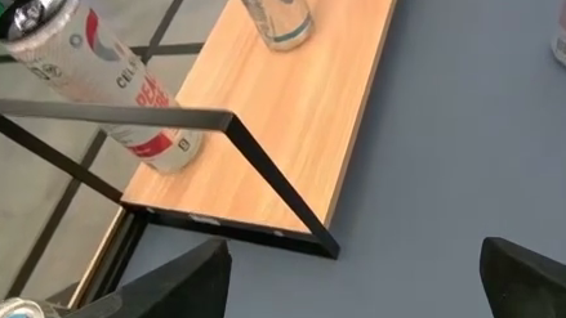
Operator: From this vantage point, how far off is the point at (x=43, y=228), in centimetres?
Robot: Roughly 181.6 cm.
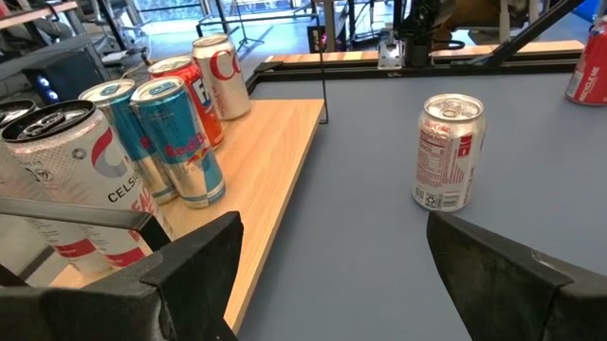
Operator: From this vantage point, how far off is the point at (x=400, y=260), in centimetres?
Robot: Roughly 33.1 cm.
